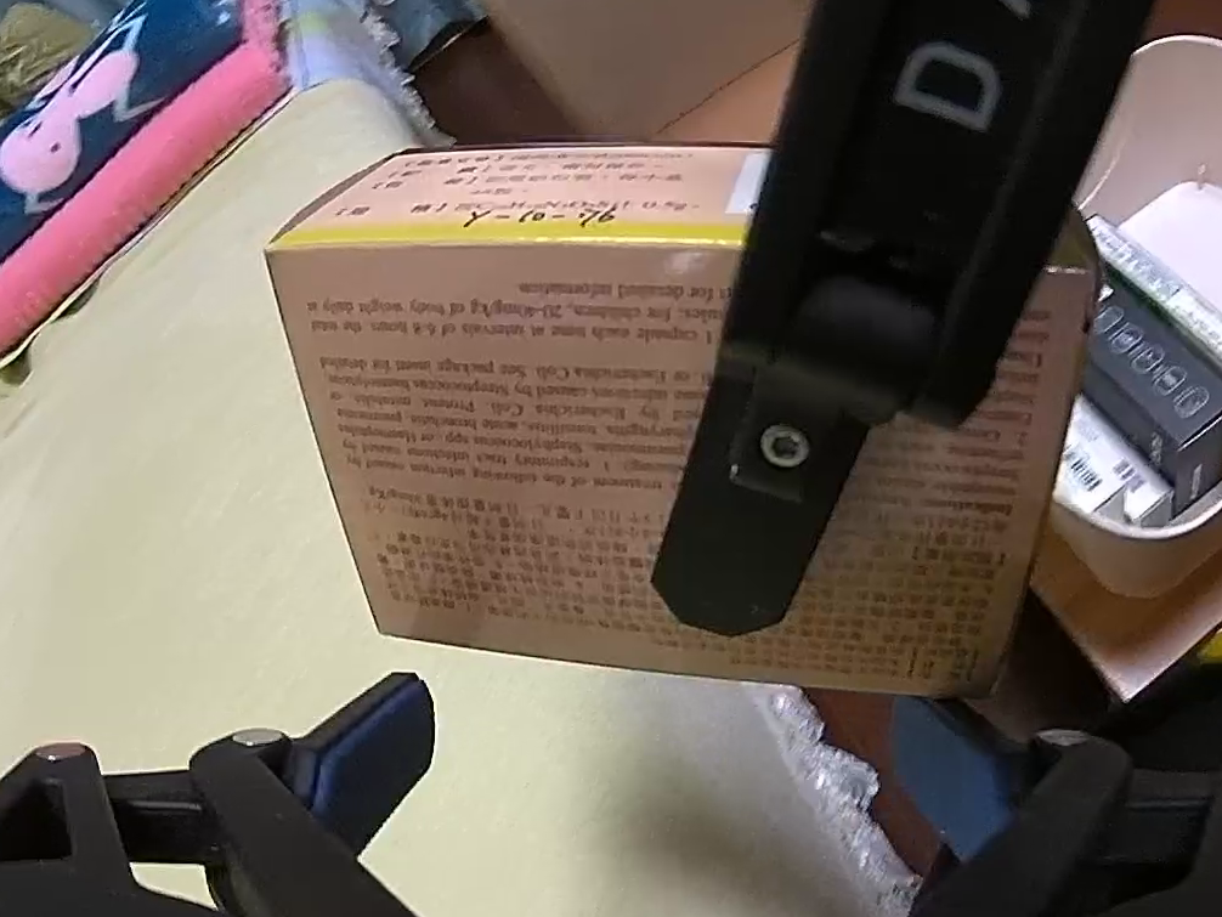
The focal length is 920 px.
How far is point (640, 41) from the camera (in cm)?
61.4
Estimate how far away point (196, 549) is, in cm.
42.9
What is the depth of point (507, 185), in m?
0.127
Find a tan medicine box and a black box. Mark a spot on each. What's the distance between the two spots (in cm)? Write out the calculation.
Tan medicine box: pixel (504, 324), depth ≈ 11.9 cm
Black box: pixel (1146, 380), depth ≈ 39.8 cm
Gap across the image ≈ 25.3 cm
Depth gap = 39.8 − 11.9 = 27.9 cm
Straight-line distance = √(gap across the image² + depth gap²) = √(25.3² + 27.9²) = 37.7 cm
